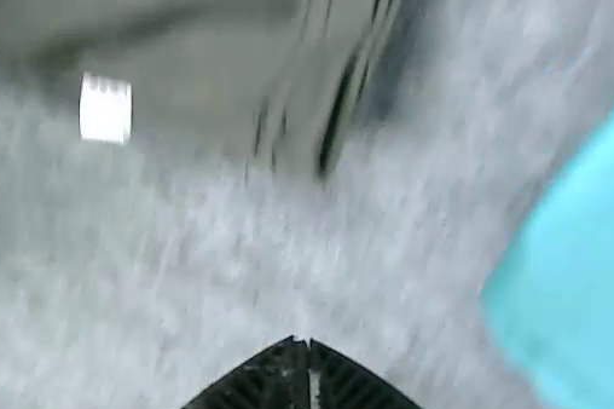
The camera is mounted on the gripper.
Q: How far back from the lens is the small white tag at (105,98)? Answer in inches. Roughly is fine.
A: 7
